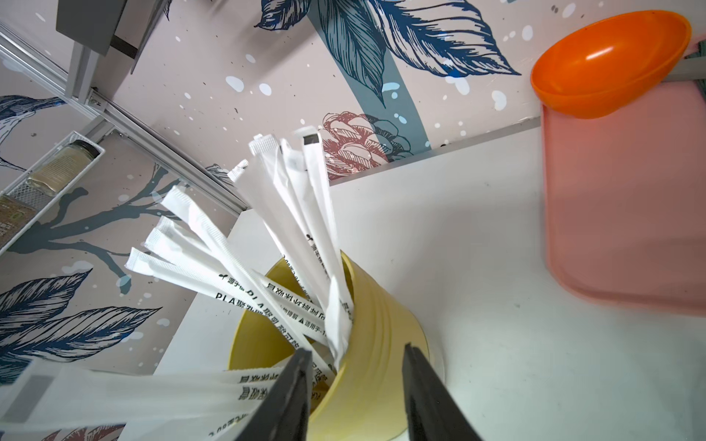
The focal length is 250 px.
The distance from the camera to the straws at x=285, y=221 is 5.8 inches.
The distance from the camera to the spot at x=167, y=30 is 16.4 inches.
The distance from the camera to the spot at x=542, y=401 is 7.4 inches.
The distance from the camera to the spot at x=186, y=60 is 17.8 inches.
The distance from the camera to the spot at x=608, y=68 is 10.5 inches.
